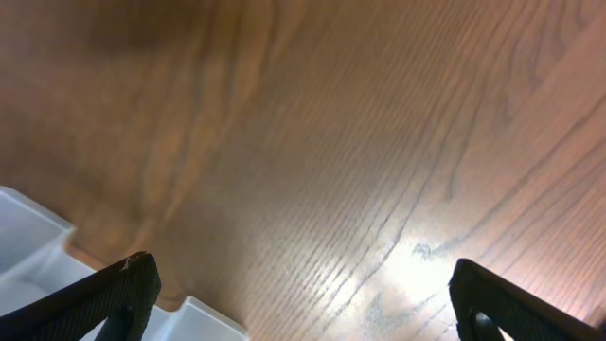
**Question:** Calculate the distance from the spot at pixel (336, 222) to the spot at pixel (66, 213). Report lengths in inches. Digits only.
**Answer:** 8.2

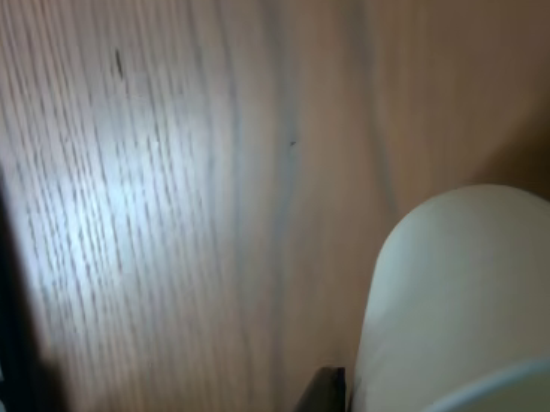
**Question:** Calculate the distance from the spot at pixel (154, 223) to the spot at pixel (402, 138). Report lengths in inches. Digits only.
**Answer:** 5.3

